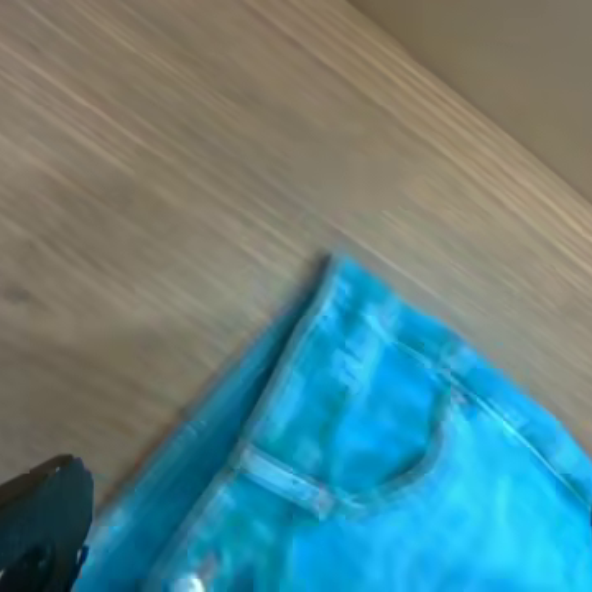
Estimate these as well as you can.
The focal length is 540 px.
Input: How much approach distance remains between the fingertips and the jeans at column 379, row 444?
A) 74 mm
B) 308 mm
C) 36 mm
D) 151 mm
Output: D
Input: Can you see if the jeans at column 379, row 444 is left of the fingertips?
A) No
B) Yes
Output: A
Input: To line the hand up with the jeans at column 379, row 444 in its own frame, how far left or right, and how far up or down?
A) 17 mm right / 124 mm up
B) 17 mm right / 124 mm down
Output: B
